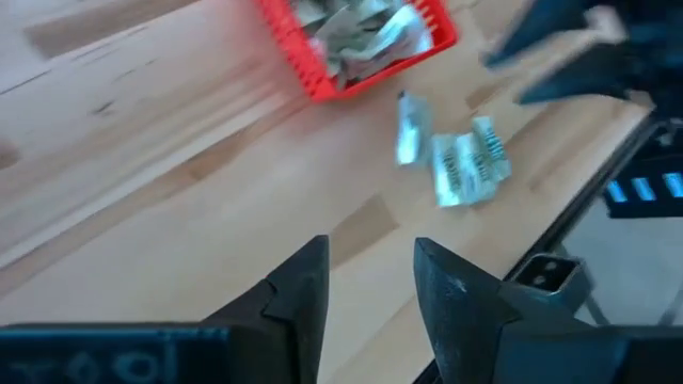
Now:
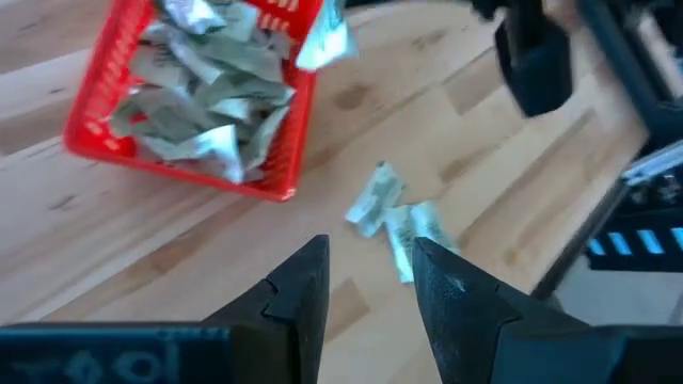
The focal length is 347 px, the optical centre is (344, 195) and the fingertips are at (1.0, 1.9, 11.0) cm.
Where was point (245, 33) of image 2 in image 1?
out of view
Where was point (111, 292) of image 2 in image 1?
[145, 199]
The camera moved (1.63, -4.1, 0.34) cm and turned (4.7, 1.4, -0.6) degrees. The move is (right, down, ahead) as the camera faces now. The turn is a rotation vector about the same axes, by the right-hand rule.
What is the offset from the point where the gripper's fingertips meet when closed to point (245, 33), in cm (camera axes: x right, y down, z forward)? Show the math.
In image 1: out of view, so can't triangulate
Depth ≈ 22.4 cm
Right of the camera = (x - centre x) · depth / focal length = (245 - 344) · 22.4 / 347 = -6.4 cm
Down from the camera = (y - centre y) · depth / focal length = (33 - 195) · 22.4 / 347 = -10.5 cm
Offset = (right, down, depth) - fingertips = (-6.4, -10.5, 22.4) - (1.0, 1.9, 11.0) = (-7.4, -12.4, 11.4) cm
Would closing now pinch that exact spot? no
